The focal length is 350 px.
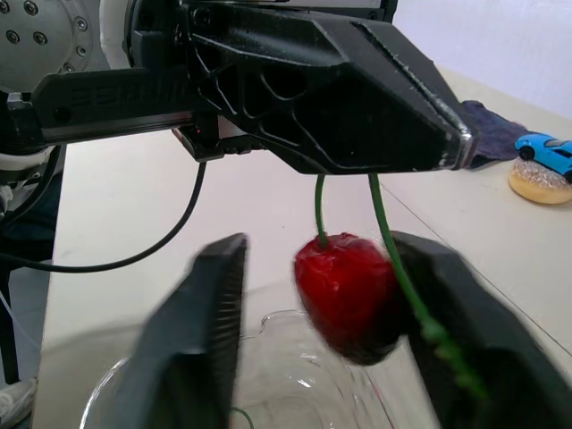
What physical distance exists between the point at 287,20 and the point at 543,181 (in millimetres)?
433

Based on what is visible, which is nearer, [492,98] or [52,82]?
[52,82]

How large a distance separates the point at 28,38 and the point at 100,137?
3.30 inches

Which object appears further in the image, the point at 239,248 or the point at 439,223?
the point at 439,223

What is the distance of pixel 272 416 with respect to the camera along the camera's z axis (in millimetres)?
245

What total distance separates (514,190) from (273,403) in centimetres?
37.4

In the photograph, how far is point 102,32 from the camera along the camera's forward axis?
0.114 metres

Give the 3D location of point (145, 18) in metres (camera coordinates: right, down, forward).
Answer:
(-0.038, -0.054, 0.095)

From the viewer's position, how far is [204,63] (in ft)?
0.290

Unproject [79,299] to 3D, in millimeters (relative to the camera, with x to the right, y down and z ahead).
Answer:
(-196, 79, 331)

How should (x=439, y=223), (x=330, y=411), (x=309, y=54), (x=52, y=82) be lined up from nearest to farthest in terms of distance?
(x=309, y=54), (x=52, y=82), (x=330, y=411), (x=439, y=223)

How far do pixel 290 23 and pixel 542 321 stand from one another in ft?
1.084

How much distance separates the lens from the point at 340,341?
75 millimetres

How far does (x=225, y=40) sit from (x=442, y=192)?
40.3 cm

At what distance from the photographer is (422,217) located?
39.3cm

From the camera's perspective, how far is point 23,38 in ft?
0.472

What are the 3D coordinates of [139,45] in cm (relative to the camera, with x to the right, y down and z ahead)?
(-4.0, -4.7, 9.5)

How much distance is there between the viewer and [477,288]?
7.1cm

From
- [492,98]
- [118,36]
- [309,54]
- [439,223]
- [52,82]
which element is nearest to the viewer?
[309,54]

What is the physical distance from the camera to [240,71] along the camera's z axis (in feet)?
0.240

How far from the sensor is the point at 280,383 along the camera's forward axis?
10.10 inches

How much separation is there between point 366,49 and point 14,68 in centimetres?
16.3

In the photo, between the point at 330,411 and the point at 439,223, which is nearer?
the point at 330,411
